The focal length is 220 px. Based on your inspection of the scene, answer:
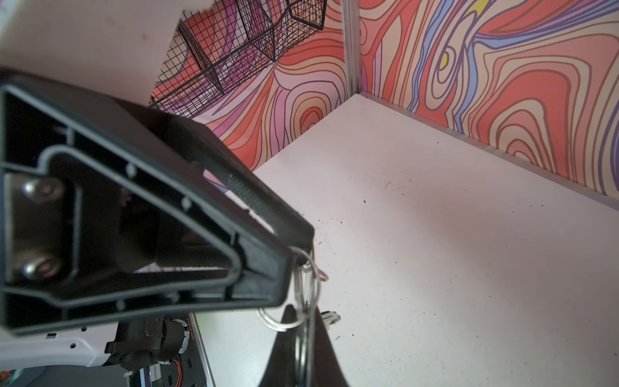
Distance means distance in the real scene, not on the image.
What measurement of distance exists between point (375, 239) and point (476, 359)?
213mm

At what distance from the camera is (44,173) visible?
54mm

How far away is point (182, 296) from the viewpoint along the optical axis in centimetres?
6.3

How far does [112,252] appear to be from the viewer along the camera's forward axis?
2.85 inches

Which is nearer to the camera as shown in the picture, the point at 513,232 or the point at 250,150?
the point at 513,232

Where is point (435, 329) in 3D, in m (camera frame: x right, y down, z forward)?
(0.218, 0.202, 0.341)

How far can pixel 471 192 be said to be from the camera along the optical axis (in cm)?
44.5

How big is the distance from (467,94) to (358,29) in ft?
1.142

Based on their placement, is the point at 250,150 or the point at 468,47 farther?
the point at 250,150

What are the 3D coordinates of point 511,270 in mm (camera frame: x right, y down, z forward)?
(355, 120, 357)

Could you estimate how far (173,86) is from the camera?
1.540 ft

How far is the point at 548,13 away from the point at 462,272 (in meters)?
0.408

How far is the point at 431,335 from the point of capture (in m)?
0.338

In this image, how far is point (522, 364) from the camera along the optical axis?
0.297 metres

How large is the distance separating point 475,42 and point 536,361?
51.4 centimetres

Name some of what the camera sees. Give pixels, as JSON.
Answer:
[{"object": "keyring", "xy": [309, 334]}]

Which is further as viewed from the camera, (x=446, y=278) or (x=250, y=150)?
(x=250, y=150)

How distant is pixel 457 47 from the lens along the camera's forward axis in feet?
1.514
